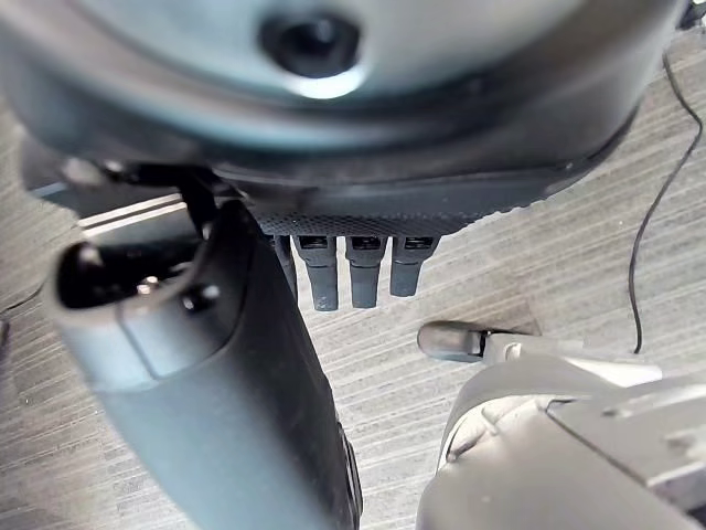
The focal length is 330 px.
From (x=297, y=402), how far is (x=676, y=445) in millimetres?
124

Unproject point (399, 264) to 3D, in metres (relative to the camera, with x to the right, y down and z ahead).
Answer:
(0.023, -0.006, 0.158)

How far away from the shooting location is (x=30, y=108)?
4.5 centimetres

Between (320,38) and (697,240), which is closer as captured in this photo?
(320,38)

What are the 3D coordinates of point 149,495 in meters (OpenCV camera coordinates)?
(-0.483, 0.520, 0.791)

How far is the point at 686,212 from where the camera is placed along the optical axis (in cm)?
52.5

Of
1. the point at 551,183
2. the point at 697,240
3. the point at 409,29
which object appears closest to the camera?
the point at 409,29

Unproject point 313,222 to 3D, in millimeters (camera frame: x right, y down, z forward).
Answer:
(-10, -14, 83)

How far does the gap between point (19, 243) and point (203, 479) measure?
45.82 inches

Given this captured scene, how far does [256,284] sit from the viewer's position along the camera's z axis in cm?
6.0

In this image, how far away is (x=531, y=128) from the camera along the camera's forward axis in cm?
5.3

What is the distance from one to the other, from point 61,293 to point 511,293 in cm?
63.7

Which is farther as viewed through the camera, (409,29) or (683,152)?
(683,152)

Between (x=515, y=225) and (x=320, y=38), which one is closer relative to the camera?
(x=320, y=38)

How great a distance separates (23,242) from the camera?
0.854m

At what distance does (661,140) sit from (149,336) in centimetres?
75.7

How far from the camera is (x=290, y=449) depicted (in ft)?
0.224

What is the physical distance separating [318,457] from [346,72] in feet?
0.250

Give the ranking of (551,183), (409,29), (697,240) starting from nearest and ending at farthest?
(409,29) < (551,183) < (697,240)

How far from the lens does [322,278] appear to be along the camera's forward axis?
0.545 feet

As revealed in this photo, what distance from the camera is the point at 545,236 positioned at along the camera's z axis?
0.580 meters

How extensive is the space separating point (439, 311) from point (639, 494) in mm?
546

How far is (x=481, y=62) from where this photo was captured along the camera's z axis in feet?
0.155
